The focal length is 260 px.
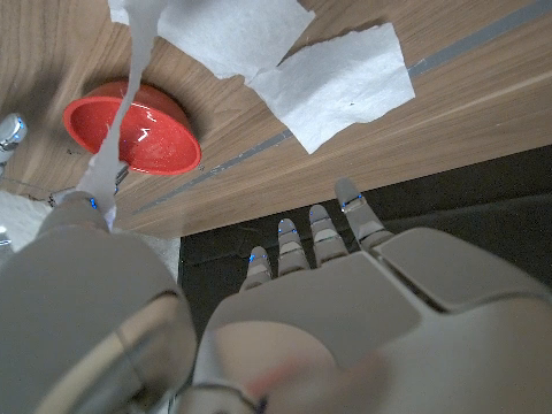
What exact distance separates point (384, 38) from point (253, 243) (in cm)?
58.1

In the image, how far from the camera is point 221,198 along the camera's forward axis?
2.066ft

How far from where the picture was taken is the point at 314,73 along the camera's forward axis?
0.953 feet

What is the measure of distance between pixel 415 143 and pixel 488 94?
3.89 inches

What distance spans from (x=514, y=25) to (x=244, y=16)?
9.47 inches

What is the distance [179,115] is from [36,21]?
14.9 cm

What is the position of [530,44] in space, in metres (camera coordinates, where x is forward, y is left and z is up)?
(0.267, -0.238, 0.141)

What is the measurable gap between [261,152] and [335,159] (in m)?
0.129

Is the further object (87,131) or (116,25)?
(87,131)

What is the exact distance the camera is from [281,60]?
27.6 centimetres

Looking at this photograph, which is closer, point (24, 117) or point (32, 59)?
point (32, 59)

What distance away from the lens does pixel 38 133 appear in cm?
39.0

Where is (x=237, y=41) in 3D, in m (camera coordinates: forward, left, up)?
(0.256, 0.040, 0.151)

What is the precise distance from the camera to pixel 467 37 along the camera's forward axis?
25.9 cm

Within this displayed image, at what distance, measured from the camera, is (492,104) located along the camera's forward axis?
1.105 ft

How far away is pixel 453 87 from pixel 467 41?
0.057 m

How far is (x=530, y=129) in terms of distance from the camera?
0.378 metres

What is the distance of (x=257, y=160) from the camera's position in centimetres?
46.3

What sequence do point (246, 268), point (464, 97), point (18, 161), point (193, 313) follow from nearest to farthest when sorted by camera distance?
point (464, 97) < point (18, 161) < point (246, 268) < point (193, 313)

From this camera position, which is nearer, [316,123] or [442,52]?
[442,52]

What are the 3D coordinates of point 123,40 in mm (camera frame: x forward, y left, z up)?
(252, 156, 156)

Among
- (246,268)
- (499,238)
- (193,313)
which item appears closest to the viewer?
(499,238)

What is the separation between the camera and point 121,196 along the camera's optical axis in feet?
2.066
